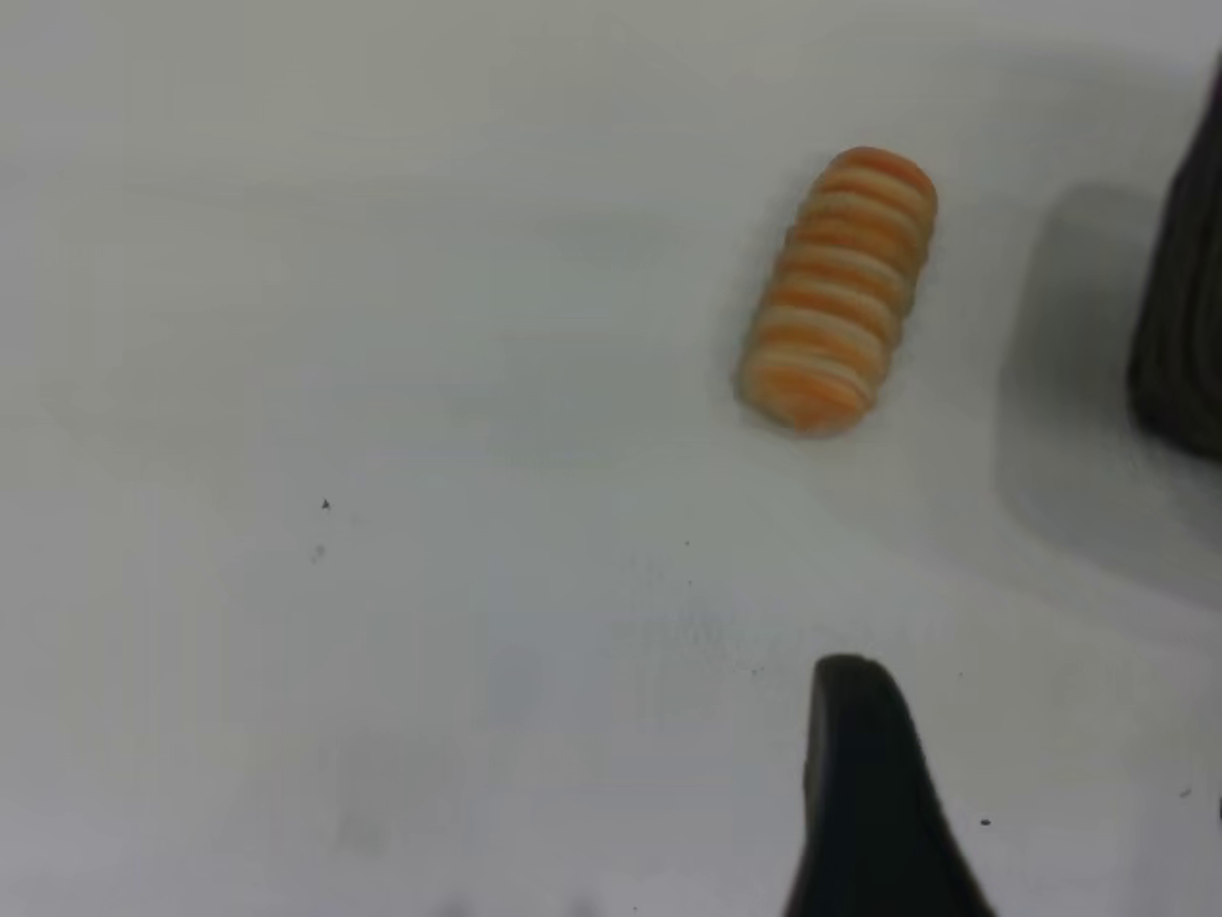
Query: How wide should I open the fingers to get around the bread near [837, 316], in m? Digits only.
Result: 0.064
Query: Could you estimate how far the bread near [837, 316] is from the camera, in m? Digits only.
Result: 0.507
